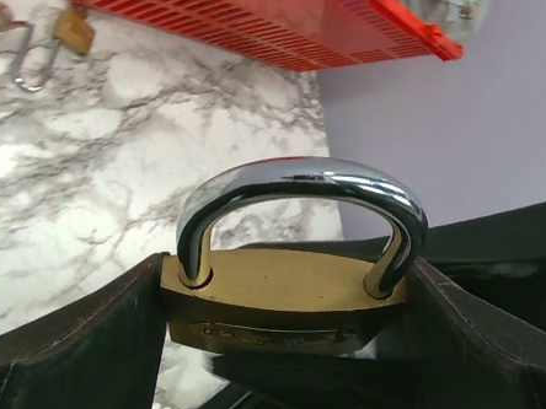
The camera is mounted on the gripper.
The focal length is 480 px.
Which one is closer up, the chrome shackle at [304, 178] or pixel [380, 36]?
The chrome shackle at [304, 178]
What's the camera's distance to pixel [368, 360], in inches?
5.5 inches
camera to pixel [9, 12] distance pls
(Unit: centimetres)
36.6 centimetres
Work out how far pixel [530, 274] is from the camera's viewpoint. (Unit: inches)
5.9 inches
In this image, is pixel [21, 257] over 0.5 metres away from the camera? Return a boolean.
False
